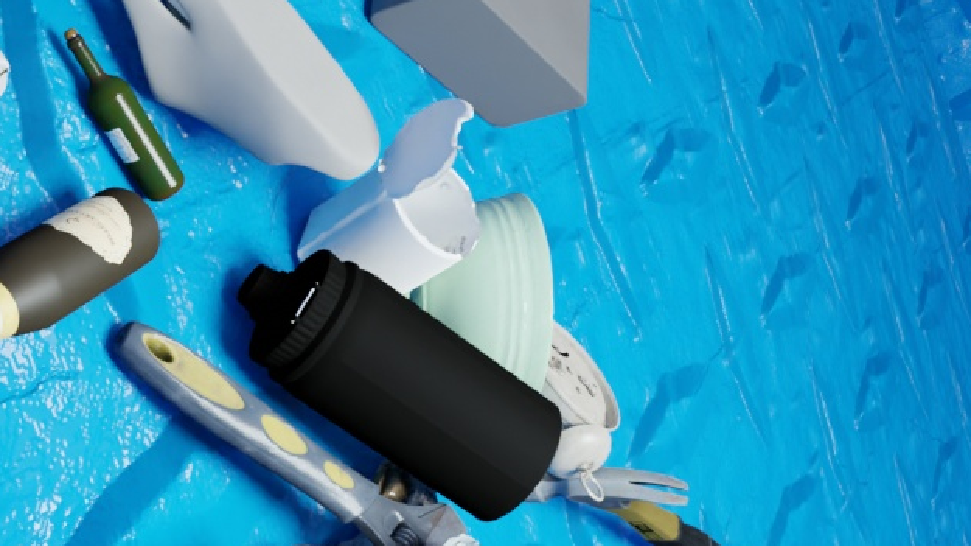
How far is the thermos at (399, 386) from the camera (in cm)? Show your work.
Edges: (248, 275), (543, 478)
Real size across the view ≈ 21.3 cm
Size in pixels = √((543 − 248)² + (478 − 275)²) = 358 px
Focal length ≈ 1430 px
Depth = focal length × real size ÷ size in pixels = 1430 × 21.3 ÷ 358 = 85.1 cm
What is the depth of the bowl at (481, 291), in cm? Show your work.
Edges: (411, 292), (543, 390)
Real size across the view ≈ 11.0 cm
Size in pixels = √((543 − 411)² + (390 − 292)²) = 164 px
Depth = focal length × real size ÷ size in pixels = 1430 × 11.0 ÷ 164 = 95.9 cm
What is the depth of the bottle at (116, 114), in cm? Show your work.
Edges: (66, 30), (168, 199)
Real size across the view ≈ 10.8 cm
Size in pixels = √((168 − 66)² + (199 − 30)²) = 197 px
Depth = focal length × real size ÷ size in pixels = 1430 × 10.8 ÷ 197 = 78.4 cm
